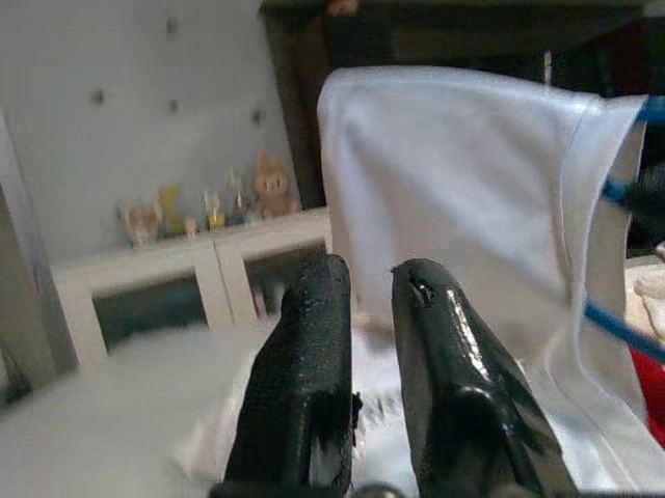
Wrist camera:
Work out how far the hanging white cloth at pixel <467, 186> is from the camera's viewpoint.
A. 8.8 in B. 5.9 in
A
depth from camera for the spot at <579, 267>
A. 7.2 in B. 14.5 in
A
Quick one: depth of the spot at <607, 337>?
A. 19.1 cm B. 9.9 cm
A
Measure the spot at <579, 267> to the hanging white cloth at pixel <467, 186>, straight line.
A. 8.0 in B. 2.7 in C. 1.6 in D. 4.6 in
B
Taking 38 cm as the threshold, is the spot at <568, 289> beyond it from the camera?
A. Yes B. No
B
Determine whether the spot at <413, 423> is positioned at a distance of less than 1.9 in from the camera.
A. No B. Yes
A
